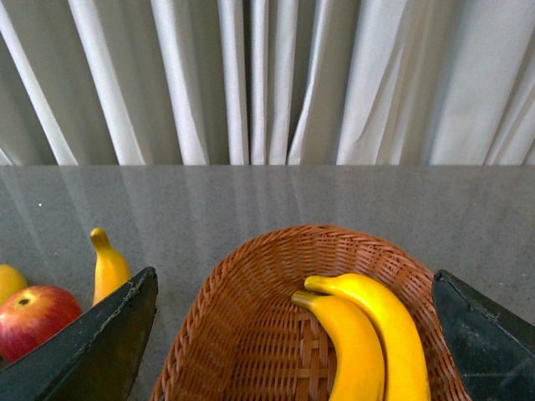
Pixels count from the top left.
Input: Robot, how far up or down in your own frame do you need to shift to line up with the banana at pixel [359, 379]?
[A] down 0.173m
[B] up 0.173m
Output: A
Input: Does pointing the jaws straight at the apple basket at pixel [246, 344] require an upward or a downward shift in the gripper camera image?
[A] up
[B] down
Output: B
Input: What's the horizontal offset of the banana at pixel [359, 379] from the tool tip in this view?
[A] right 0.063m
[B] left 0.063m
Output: A
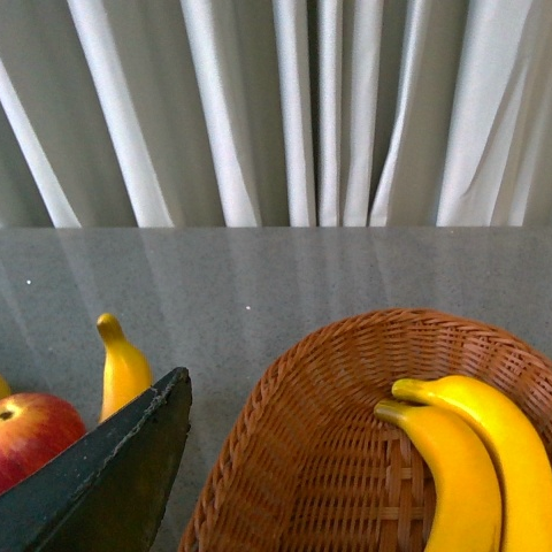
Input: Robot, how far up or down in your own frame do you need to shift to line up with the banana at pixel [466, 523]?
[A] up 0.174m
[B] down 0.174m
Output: B
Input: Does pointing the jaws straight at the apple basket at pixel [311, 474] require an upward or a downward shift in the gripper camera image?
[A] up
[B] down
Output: B
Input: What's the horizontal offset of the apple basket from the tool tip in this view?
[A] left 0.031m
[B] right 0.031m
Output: A
